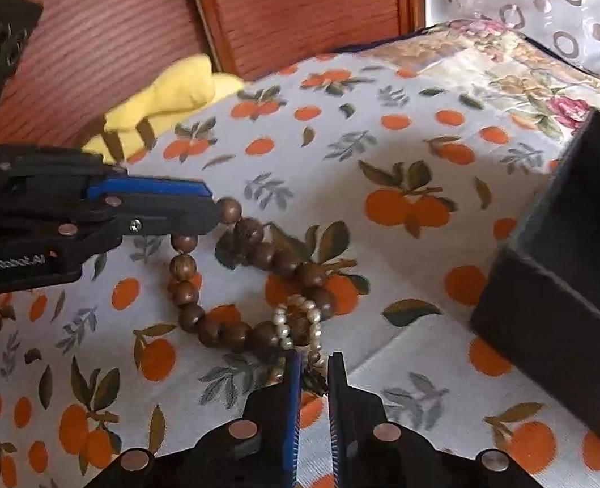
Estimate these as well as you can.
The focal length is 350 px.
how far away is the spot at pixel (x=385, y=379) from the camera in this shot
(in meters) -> 0.127 m
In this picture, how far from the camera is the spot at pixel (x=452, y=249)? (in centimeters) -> 15.6 cm
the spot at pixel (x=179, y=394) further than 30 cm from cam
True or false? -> False
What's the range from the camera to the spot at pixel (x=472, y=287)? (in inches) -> 5.6 in
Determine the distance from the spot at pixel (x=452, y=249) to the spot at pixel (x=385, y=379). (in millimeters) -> 71 mm
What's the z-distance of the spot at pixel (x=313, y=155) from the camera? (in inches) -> 8.7 in
